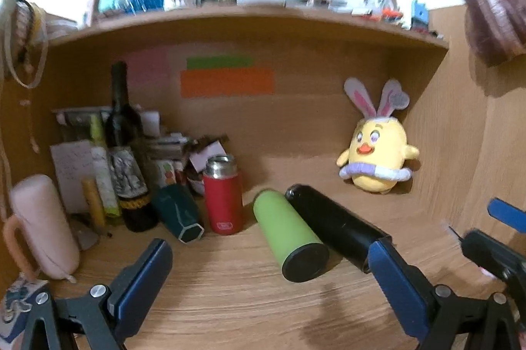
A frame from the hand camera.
Input: If the black tumbler near [338, 227] were picked up and set down right beside the yellow plush chick near [376, 155], would it have moved mostly away from the camera or toward the camera?
[A] away from the camera [B] toward the camera
Output: [A]
Input: If you cut the photo vertically between the red flask near [220, 175] and the yellow plush chick near [376, 155], would the yellow plush chick near [376, 155] be on the left-hand piece?
[A] yes [B] no
Output: [B]
Input: If they were matching objects, which would take up fewer pixels in this wrist-camera shot, the green cup near [301, 255] or the yellow plush chick near [376, 155]?
[A] the green cup [B] the yellow plush chick
Output: [B]
Input: Ranking the objects by how close they appear to the image's bottom edge, closest first, does the red flask near [220, 175] rank above the green cup near [301, 255]?
[A] yes [B] no
Output: [B]
Input: Of the two ends of the x-interval covering the red flask near [220, 175] and the green cup near [301, 255], which, right or left, is set by the green cup near [301, 255]?
[A] right [B] left
Output: [A]
Input: If pixels are streamed from the bottom row upward, does the red flask near [220, 175] arrive before the green cup near [301, 255]?
[A] no [B] yes
Output: [A]
